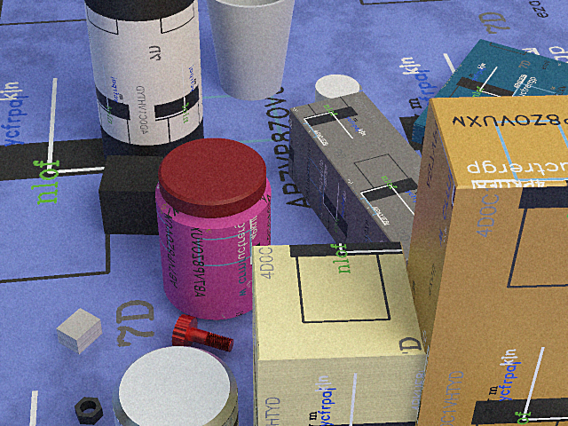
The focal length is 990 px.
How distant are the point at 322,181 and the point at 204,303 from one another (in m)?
0.146

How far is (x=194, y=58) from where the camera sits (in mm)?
798

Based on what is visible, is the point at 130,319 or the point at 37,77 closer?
the point at 130,319

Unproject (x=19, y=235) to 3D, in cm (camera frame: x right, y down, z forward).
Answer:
(-21.1, 1.8, 79.2)

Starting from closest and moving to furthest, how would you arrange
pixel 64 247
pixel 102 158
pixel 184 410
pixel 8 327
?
1. pixel 184 410
2. pixel 8 327
3. pixel 64 247
4. pixel 102 158

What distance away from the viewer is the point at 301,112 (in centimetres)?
80.6

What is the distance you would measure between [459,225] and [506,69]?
0.623m

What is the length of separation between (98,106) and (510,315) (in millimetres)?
510

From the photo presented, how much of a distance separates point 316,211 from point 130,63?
0.190 m

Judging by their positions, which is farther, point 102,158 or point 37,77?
point 37,77

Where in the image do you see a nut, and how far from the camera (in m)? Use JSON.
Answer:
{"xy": [89, 405], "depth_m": 0.660}

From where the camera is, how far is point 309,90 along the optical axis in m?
0.956

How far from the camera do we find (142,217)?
2.568 ft

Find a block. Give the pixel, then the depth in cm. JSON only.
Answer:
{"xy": [130, 194], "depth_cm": 76.8}

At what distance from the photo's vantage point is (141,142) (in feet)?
2.681

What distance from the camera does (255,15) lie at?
2.853ft

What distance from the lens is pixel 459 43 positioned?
102.6 centimetres

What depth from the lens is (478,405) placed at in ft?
1.424

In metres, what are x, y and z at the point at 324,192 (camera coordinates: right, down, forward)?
(0.032, -0.016, 0.785)
